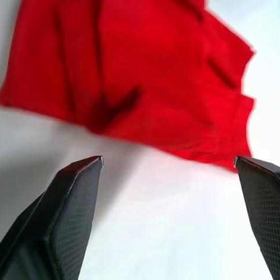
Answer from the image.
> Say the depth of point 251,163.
3 inches
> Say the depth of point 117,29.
6 inches
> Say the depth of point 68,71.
5 inches
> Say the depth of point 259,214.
3 inches
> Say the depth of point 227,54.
9 inches
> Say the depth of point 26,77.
5 inches
